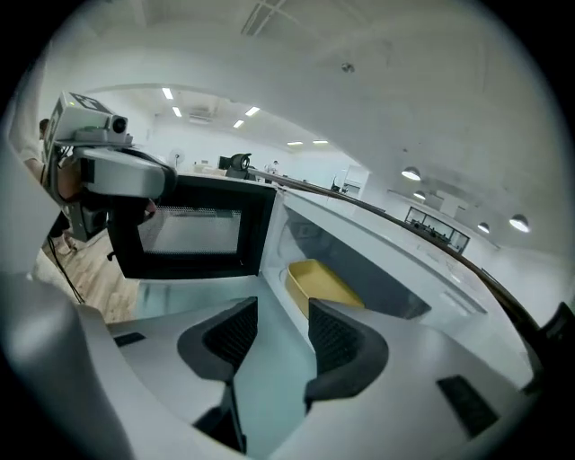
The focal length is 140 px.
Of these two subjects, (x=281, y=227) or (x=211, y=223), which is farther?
(x=281, y=227)

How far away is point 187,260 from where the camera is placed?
0.912 feet

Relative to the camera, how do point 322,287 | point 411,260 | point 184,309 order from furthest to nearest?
point 322,287 → point 184,309 → point 411,260

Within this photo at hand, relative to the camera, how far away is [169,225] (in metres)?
0.226

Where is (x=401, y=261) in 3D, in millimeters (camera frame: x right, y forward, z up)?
(106, 101, -28)

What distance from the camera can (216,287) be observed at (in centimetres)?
29.4

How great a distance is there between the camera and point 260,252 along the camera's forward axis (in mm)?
334

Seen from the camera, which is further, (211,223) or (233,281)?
(233,281)

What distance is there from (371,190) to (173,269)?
6287mm

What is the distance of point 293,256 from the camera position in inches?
15.76

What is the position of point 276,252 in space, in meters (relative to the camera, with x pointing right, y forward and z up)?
(-0.024, 0.345, -0.053)

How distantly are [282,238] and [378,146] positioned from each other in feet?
15.207

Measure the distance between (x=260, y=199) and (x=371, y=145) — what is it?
174.27 inches

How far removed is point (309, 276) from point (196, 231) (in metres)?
0.282

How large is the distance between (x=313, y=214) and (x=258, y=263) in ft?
0.709

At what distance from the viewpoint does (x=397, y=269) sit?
0.340 feet

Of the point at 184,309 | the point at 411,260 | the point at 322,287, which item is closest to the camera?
the point at 411,260

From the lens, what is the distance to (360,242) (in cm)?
13.7

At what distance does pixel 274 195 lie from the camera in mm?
277

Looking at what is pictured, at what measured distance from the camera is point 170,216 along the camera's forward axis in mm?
219

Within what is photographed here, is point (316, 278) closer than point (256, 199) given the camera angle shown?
No

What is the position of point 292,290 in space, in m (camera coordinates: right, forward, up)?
(0.014, 0.268, -0.123)

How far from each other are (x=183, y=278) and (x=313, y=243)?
0.379 meters
